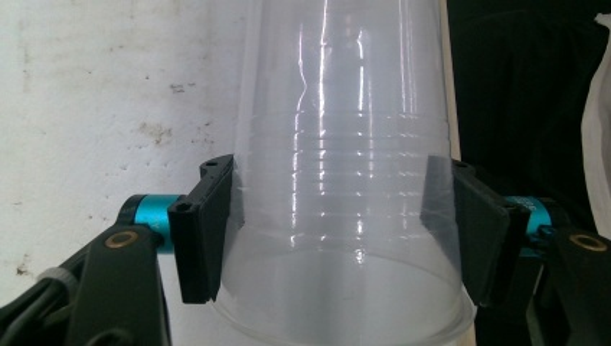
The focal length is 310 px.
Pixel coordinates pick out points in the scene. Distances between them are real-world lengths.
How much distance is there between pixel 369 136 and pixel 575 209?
1.075 feet

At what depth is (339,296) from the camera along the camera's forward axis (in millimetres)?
81

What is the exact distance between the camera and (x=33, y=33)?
202 millimetres

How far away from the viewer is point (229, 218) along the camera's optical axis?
3.71 inches

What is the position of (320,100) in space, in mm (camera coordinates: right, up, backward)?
(4, 20, -86)

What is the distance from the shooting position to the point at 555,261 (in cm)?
6.5

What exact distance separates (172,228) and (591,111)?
38.9cm

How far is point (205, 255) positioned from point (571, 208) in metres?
0.360

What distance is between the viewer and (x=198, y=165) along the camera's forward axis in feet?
0.629

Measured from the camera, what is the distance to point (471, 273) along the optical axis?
0.084m

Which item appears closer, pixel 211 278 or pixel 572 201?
pixel 211 278

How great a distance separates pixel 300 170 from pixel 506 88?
1.050 ft

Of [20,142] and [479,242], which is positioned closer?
[479,242]

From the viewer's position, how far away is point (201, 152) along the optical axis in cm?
19.3

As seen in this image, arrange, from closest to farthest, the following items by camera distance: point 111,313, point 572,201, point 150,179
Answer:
point 111,313 → point 150,179 → point 572,201

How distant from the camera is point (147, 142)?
0.194 meters

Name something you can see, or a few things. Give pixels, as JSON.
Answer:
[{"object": "clear plastic cup", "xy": [346, 179]}]

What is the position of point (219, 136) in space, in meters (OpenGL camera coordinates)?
(-0.053, 0.023, -0.193)
